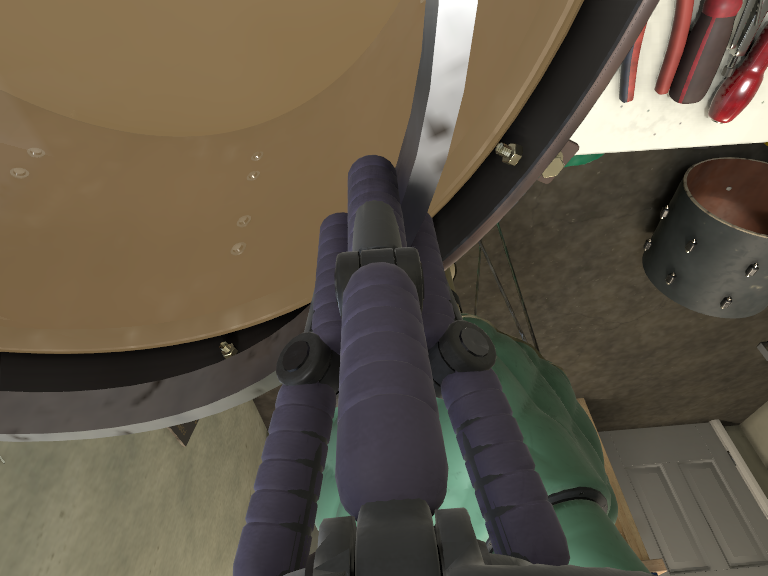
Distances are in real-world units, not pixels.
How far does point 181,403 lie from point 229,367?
0.082ft

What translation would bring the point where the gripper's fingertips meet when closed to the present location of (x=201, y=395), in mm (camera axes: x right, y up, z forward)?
(-72, -59, 55)

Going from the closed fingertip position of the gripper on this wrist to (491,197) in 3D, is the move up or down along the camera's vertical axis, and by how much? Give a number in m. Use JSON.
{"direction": "up", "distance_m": 0.023}

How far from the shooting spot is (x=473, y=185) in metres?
0.21

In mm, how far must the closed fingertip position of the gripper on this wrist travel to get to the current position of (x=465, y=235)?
83

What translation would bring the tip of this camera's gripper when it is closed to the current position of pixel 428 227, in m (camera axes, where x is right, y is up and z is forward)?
(0.015, 0.002, 0.002)

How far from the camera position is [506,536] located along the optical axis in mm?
86

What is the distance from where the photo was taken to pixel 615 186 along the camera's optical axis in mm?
1548

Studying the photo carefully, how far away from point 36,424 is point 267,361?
111mm

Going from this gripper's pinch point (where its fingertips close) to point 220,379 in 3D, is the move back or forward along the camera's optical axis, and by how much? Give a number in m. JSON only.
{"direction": "forward", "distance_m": 0.055}

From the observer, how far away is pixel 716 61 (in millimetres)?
432

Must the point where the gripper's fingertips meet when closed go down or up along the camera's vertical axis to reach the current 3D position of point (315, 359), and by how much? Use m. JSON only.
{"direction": "down", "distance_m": 0.032}

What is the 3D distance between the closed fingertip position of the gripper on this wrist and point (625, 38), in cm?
10.1

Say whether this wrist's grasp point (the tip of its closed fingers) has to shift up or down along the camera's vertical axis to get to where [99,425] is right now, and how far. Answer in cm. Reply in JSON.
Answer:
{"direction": "down", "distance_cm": 7.4}

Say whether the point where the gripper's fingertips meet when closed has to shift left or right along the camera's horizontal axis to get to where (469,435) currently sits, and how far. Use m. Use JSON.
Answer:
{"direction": "right", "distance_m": 0.020}

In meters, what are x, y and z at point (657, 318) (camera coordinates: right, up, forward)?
(1.265, -0.141, 2.128)

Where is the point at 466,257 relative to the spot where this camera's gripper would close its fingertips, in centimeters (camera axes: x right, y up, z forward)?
(31.5, 10.0, 161.1)

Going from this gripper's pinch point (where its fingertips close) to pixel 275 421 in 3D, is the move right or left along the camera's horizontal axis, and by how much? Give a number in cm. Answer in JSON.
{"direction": "left", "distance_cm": 2.2}

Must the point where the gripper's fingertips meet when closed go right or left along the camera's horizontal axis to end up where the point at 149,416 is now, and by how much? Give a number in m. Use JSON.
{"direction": "left", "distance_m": 0.095}
